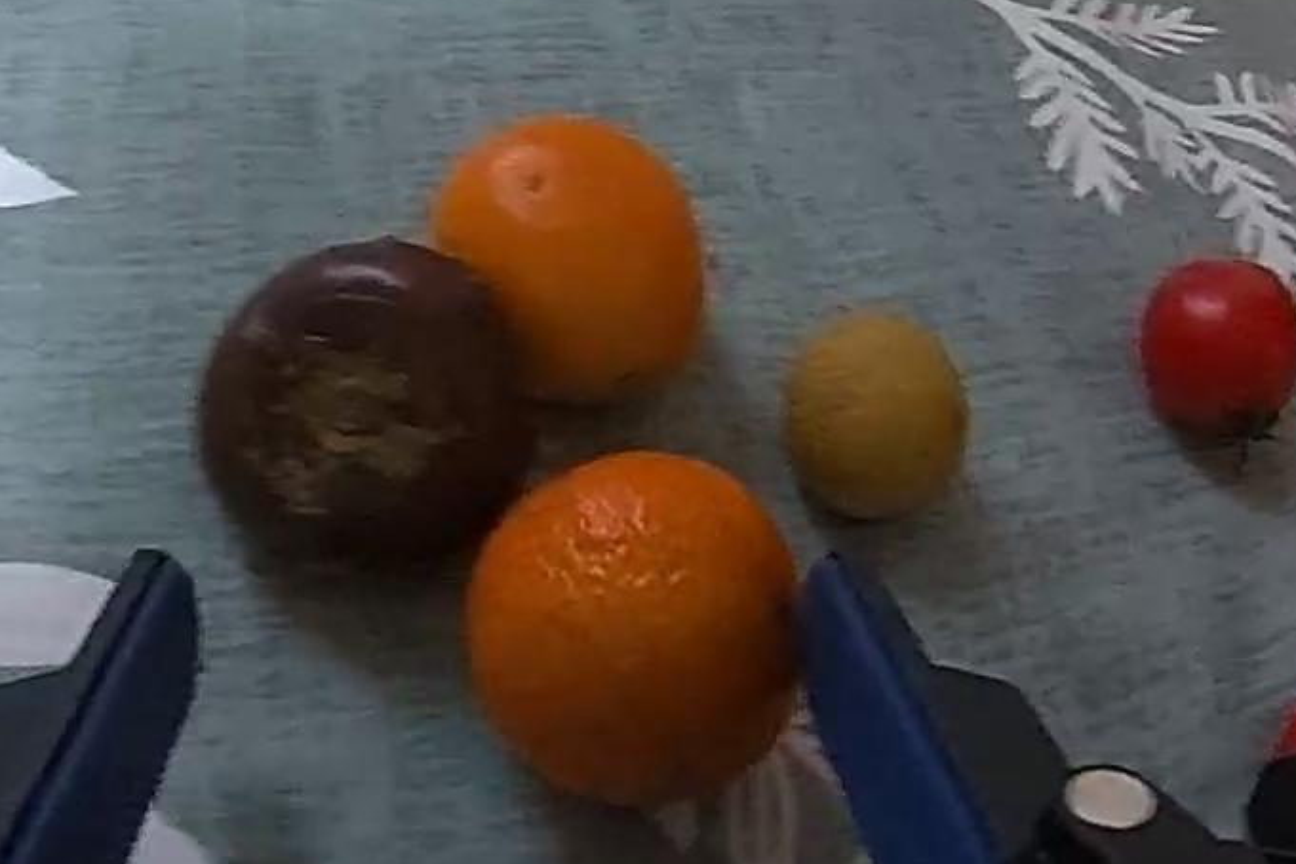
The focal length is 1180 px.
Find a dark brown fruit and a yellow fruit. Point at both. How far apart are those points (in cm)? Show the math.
Dark brown fruit: pixel (360, 408), depth: about 13.6 cm
Yellow fruit: pixel (878, 408), depth: about 14.5 cm
Gap in the image plane: about 6.5 cm
Depth gap = 14.5 - 13.6 = 0.9 cm
Distance = sqrt(gap in the image plane^2 + depth gap^2) = sqrt(6.5^2 + 0.9^2) = 6.6 cm
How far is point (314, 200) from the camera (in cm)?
19.0
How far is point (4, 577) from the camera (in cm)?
14.3
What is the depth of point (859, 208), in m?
0.195
